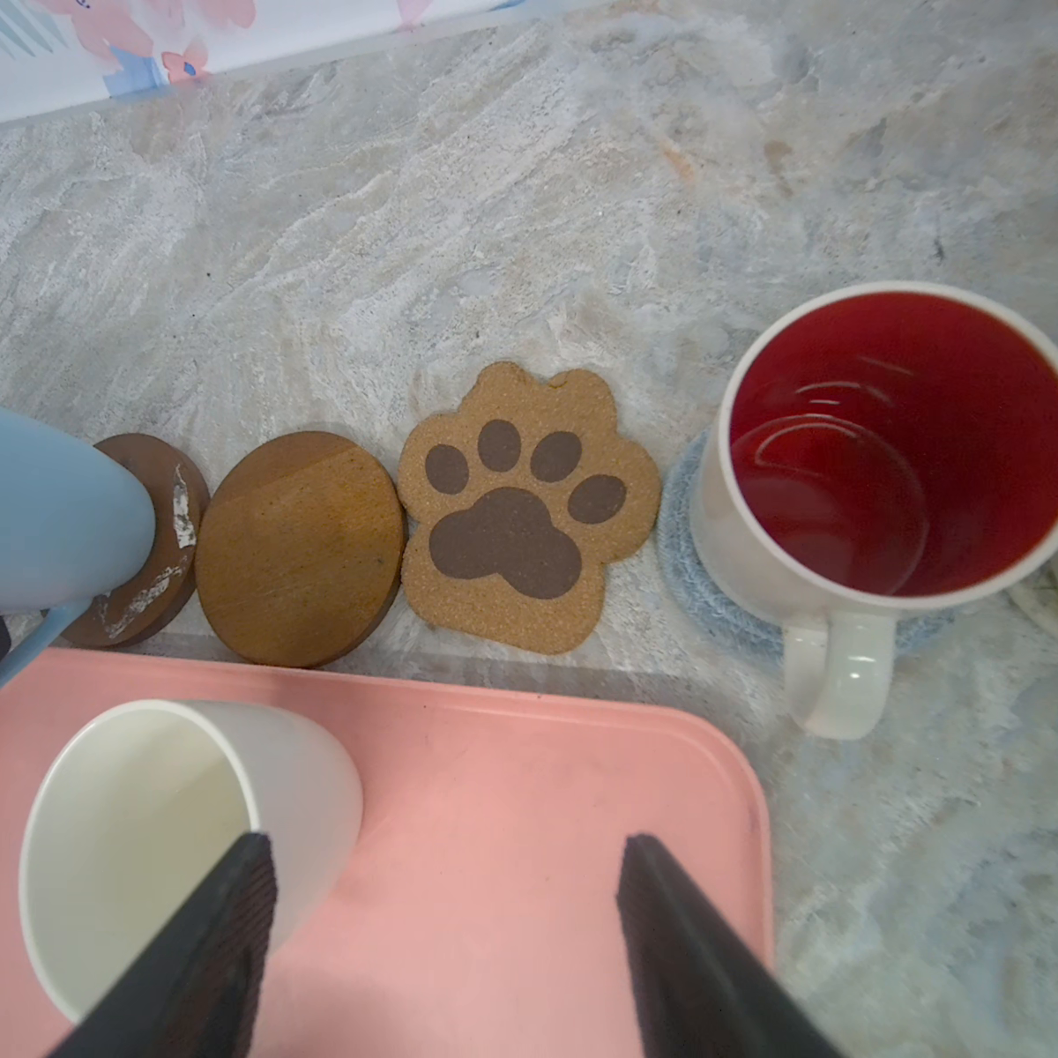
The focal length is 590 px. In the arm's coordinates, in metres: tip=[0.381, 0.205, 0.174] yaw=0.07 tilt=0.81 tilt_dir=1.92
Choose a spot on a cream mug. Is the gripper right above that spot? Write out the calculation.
Cream mug: at (193, 825)
Where the gripper would land: (548, 780)
Offset right in the image ≈ -0.135 m
Offset up in the image ≈ -0.015 m
Image right, in the arm's axes = (cos(yaw), sin(yaw)) = (cos(0.07), sin(0.07)) = (0.998, 0.070)
Image up, in the arm's axes = (-sin(yaw), cos(yaw)) = (-0.070, 0.998)
Move = offset right * image right + offset up * image up = -0.135 * (0.998, 0.070) + (-0.015) * (-0.070, 0.998) = (-0.134, -0.024) m
Target = tip + move = (0.381, 0.205) + (-0.134, -0.024) = (0.247, 0.181) m
Distance to move = sqrt((-0.134)^2 + (-0.024)^2) = 0.136 m
Lined up (within 0.02 m)? 0.136 >= 0.02, so no
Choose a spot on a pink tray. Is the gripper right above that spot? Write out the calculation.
Pink tray: at (515, 805)
Where the gripper would land: (548, 780)
Offset right in the image ≈ -0.014 m
Offset up in the image ≈ -0.009 m
Image right, in the arm's axes = (cos(yaw), sin(yaw)) = (cos(0.07), sin(0.07)) = (0.998, 0.070)
Image up, in the arm's axes = (-sin(yaw), cos(yaw)) = (-0.070, 0.998)
Move = offset right * image right + offset up * image up = -0.014 * (0.998, 0.070) + (-0.009) * (-0.070, 0.998) = (-0.013, -0.010) m
Target = tip + move = (0.381, 0.205) + (-0.013, -0.010) = (0.368, 0.195) m
Distance to move = sqrt((-0.013)^2 + (-0.010)^2) = 0.016 m
Lined up (within 0.02 m)? 0.016 < 0.02, so yes
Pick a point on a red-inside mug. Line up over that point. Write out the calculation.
Red-inside mug: at (898, 459)
Where the gripper would land: (548, 780)
Offset right in the image ≈ 0.135 m
Offset up in the image ≈ 0.106 m
Image right, in the arm's axes = (cos(yaw), sin(yaw)) = (cos(0.07), sin(0.07)) = (0.998, 0.070)
Image up, in the arm's axes = (-sin(yaw), cos(yaw)) = (-0.070, 0.998)
Move = offset right * image right + offset up * image up = 0.135 * (0.998, 0.070) + 0.106 * (-0.070, 0.998) = (0.127, 0.115) m
Target = tip + move = (0.381, 0.205) + (0.127, 0.115) = (0.508, 0.320) m
Distance to move = sqrt(0.127^2 + 0.115^2) = 0.171 m
Lined up before the move (within 0.02 m)? 0.171 >= 0.02, so no
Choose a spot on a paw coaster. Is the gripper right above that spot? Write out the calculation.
Paw coaster: at (524, 503)
Where the gripper would land: (548, 780)
Offset right in the image ≈ -0.003 m
Offset up in the image ≈ 0.108 m
Image right, in the arm's axes = (cos(yaw), sin(yaw)) = (cos(0.07), sin(0.07)) = (0.998, 0.070)
Image up, in the arm's axes = (-sin(yaw), cos(yaw)) = (-0.070, 0.998)
Move = offset right * image right + offset up * image up = -0.003 * (0.998, 0.070) + 0.108 * (-0.070, 0.998) = (-0.011, 0.108) m
Target = tip + move = (0.381, 0.205) + (-0.011, 0.108) = (0.370, 0.313) m
Distance to move = sqrt((-0.011)^2 + 0.108^2) = 0.109 m
Lined up (within 0.02 m)? 0.109 >= 0.02, so no
